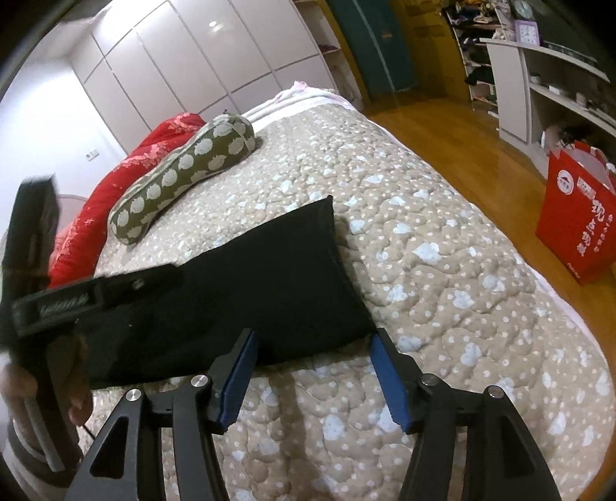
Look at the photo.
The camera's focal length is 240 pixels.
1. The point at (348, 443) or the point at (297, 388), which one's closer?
point at (348, 443)
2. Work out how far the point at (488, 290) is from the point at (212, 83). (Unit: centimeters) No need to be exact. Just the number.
234
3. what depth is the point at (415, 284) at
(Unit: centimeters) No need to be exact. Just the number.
13
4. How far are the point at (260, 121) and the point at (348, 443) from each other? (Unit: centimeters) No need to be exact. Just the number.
97
